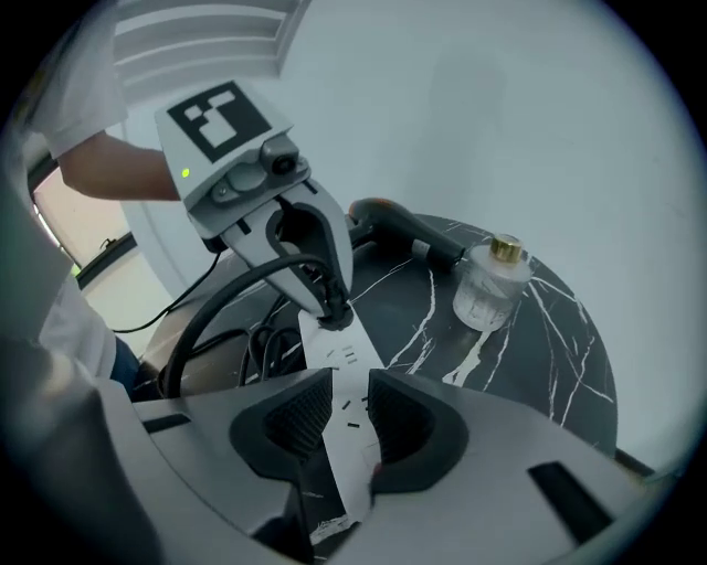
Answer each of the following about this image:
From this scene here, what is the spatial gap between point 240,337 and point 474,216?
0.635 metres

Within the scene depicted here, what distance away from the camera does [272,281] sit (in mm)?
115

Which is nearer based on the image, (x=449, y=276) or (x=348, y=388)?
(x=348, y=388)

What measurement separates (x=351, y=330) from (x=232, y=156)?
167 millimetres

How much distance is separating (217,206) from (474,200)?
0.590 m

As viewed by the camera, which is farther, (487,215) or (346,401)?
(487,215)

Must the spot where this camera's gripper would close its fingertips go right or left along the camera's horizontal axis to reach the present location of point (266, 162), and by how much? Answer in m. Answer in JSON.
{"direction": "left", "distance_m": 0.054}

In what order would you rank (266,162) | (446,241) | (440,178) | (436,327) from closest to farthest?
(266,162)
(436,327)
(446,241)
(440,178)

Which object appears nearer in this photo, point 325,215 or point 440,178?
point 325,215

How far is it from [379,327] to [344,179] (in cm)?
72.9

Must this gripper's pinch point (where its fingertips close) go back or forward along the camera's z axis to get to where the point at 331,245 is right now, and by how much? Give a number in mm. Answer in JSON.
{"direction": "forward", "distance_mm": 32}

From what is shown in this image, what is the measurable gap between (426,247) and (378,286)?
0.331ft

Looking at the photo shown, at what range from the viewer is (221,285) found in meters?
0.288

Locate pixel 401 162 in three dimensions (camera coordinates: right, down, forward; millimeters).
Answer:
(169, -432, 486)

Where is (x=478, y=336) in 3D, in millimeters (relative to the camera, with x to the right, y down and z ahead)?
(144, 56, 160)

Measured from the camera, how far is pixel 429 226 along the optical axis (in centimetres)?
25.4

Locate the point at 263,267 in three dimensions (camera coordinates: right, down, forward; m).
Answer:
(-0.050, -0.011, 0.087)

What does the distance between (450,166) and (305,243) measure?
52.5 cm

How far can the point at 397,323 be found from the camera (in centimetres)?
18.7

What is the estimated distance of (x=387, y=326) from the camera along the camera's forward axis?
18.6cm

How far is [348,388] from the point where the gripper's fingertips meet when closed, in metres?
0.023

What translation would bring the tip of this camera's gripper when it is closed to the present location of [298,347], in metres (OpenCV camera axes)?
(-0.051, 0.011, 0.061)

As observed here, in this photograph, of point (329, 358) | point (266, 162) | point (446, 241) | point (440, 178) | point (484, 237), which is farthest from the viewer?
point (440, 178)

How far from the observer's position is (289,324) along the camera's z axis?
0.197m

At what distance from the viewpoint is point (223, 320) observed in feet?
0.678

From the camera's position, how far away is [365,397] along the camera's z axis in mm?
105

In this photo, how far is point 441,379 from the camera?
0.432ft
